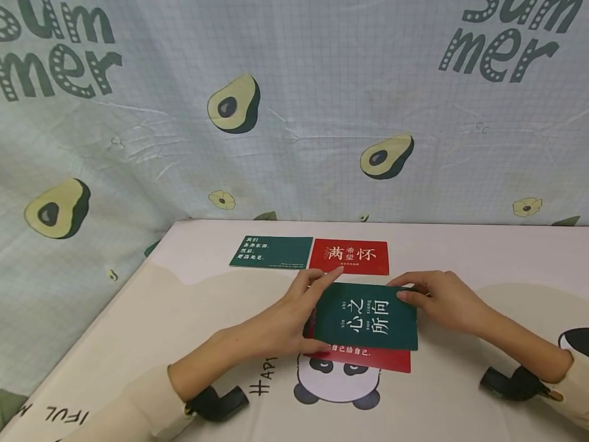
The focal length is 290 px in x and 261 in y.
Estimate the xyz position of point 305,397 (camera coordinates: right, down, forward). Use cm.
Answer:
(1.4, 23.7, 35.7)

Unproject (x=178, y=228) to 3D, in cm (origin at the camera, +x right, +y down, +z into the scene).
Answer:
(-24.3, 1.7, 65.8)

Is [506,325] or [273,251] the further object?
[273,251]

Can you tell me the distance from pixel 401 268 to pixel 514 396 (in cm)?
24.4

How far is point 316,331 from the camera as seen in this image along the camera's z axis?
1.350ft

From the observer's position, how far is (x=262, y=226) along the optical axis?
0.634m

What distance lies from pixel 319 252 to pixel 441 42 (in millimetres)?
409

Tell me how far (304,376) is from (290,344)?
72 mm

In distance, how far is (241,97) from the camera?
48.7 cm

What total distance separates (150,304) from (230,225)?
0.228m

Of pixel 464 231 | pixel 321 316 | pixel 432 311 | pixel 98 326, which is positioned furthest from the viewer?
pixel 464 231

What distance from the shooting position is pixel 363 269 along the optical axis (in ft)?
1.660

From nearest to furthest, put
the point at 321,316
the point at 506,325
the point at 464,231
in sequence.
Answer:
the point at 506,325, the point at 321,316, the point at 464,231

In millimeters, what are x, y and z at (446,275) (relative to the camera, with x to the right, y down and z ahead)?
(197, 79, 360)

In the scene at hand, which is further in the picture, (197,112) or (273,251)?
(273,251)

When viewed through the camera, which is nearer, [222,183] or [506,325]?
[506,325]

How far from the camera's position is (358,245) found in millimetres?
555

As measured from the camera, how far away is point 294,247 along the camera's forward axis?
1.865ft

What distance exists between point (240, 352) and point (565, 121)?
0.593 m

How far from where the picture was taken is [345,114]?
482 millimetres

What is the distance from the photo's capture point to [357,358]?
38.5 cm

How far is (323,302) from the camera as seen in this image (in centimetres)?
42.3

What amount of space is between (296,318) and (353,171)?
1.055 feet
